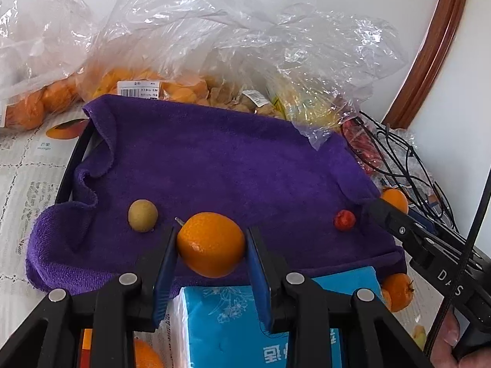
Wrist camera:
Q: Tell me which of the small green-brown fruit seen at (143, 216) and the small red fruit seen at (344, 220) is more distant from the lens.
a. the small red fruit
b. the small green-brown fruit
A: a. the small red fruit
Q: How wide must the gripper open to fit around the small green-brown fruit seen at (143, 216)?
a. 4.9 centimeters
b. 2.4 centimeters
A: b. 2.4 centimeters
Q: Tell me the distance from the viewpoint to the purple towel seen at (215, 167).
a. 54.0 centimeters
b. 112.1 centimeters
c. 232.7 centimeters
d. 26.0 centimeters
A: d. 26.0 centimeters
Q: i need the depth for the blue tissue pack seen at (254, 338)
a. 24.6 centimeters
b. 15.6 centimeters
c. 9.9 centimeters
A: c. 9.9 centimeters
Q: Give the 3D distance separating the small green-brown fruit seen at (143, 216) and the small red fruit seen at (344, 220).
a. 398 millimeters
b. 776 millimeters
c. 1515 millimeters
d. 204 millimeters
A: d. 204 millimeters
